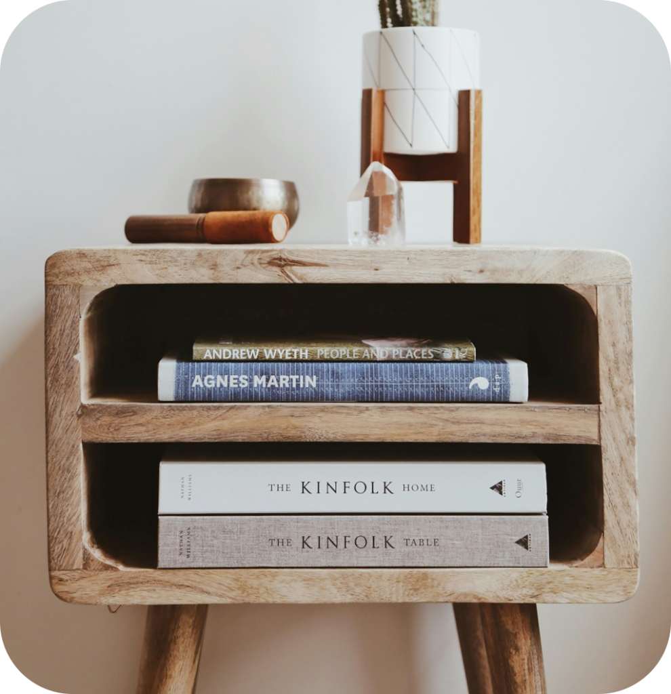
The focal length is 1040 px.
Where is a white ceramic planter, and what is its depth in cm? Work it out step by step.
Pixel: (421, 83)
Edge pixels: (418, 152), (424, 26)
Apparent size = √((424 - 418)² + (152 - 26)²) = 126 px
Actual size ≈ 10.2 cm
Distance from the camera = focal length · actual size / apparent size = 1040 · 10.2 / 126 = 84.2 cm
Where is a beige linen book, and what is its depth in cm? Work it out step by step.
Pixel: (350, 542)
Edge pixels: (158, 542), (547, 539)
Apparent size = √((547 - 158)² + (542 - 539)²) = 389 px
Actual size ≈ 27.9 cm
Distance from the camera = focal length · actual size / apparent size = 1040 · 27.9 / 389 = 74.6 cm
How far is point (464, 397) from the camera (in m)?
0.741
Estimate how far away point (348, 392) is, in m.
0.742
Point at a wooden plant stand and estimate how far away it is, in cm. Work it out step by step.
Pixel: (436, 164)
Edge pixels: (362, 99), (482, 197)
Apparent size = √((482 - 362)² + (197 - 99)²) = 155 px
Actual size ≈ 12.5 cm
Distance from the camera = focal length · actual size / apparent size = 1040 · 12.5 / 155 = 83.9 cm
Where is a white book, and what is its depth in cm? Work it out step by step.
Pixel: (350, 486)
Edge pixels: (161, 484), (544, 486)
Apparent size = √((544 - 161)² + (486 - 484)²) = 383 px
Actual size ≈ 27.8 cm
Distance from the camera = focal length · actual size / apparent size = 1040 · 27.8 / 383 = 75.5 cm
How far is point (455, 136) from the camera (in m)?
0.846
